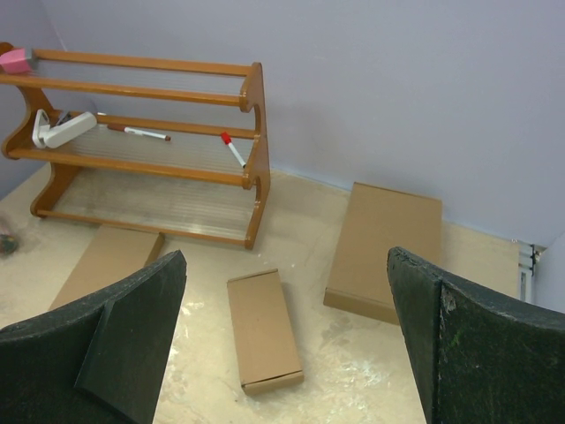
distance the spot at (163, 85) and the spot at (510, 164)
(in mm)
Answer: 638 mm
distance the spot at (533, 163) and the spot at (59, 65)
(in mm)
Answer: 859 mm
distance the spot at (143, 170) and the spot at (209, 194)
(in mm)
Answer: 199 mm
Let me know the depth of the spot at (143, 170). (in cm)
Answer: 61.9 cm
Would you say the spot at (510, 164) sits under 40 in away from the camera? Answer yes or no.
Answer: Yes
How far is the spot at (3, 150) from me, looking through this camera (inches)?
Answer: 25.9 in
